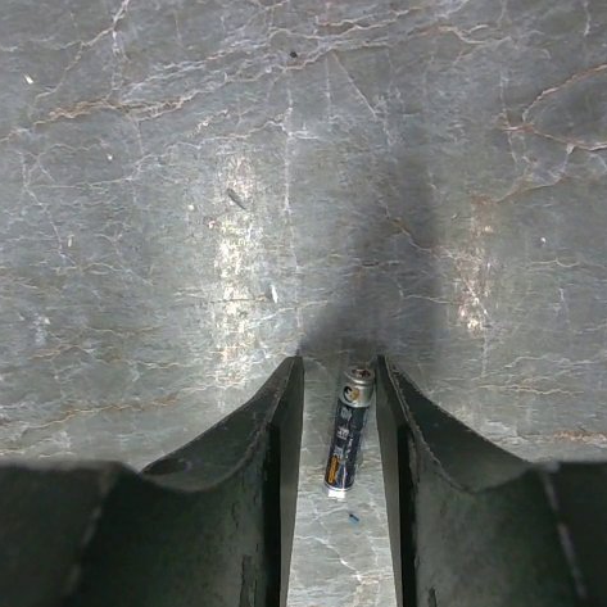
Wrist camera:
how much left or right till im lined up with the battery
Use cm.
Relative to the jaws, the side-to-side position of the battery is 0.5 centimetres right.

